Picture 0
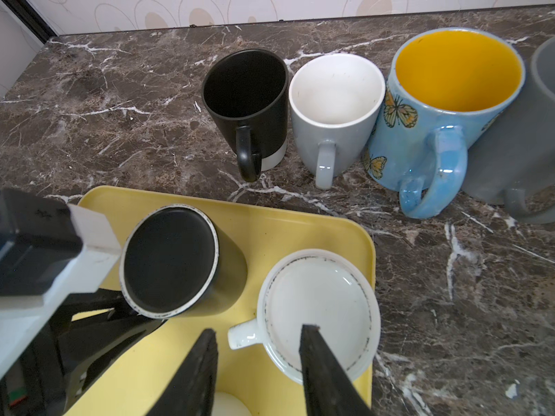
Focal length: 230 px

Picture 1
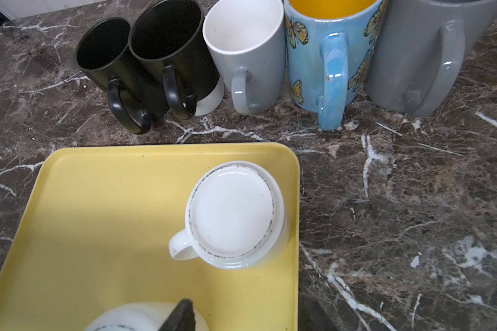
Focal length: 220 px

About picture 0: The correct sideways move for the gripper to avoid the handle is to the left.
